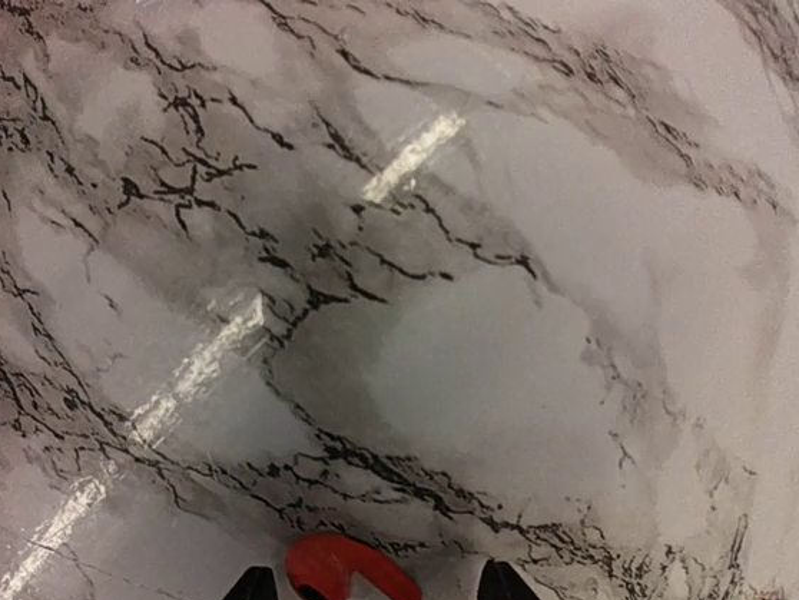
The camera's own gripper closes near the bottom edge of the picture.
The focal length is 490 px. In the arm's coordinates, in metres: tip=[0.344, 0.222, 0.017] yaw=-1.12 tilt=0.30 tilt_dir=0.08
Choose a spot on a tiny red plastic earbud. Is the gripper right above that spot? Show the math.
Tiny red plastic earbud: pixel (321, 562)
Going straight down, the gripper lands at: (377, 578)
Error right in the picture ≈ -0.011 m
Error up in the picture ≈ 0.007 m
Picture right, in the arm's axes = (cos(yaw), sin(yaw)) = (cos(-1.12), sin(-1.12)) = (0.436, -0.900)
Picture up, in the arm's axes = (-sin(yaw), cos(yaw)) = (0.900, 0.436)
Move = error right × picture right + error up × picture up = -0.011 × (0.436, -0.900) + 0.007 × (0.900, 0.436) = (0.002, 0.013) m
Target = tip + move = (0.344, 0.222) + (0.002, 0.013) = (0.346, 0.235) m
Distance to move = √(0.002² + 0.013²) = 0.013 m
Lined up (within 0.02 m)? 0.013 < 0.02, so yes
